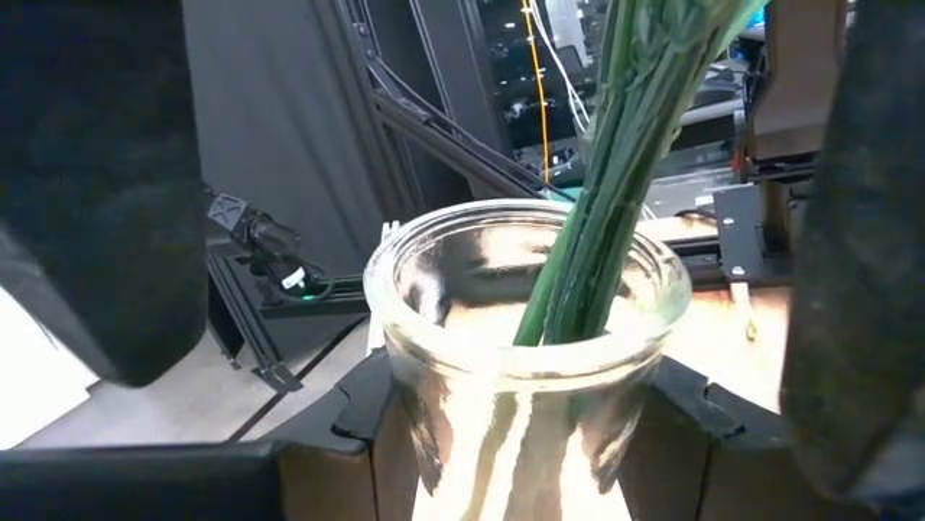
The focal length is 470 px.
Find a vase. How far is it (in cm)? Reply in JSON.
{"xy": [522, 413], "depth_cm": 6.7}
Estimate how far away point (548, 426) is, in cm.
6.8
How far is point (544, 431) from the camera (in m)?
0.069
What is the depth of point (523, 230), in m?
0.103
